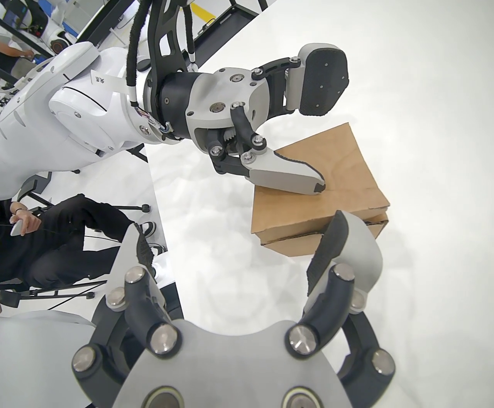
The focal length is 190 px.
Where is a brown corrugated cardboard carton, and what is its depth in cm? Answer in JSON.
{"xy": [290, 223], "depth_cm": 13.3}
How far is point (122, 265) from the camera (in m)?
0.087
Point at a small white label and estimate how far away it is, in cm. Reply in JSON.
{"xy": [114, 84], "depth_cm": 15.8}
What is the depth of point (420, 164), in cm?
17.7
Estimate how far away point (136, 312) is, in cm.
6.6
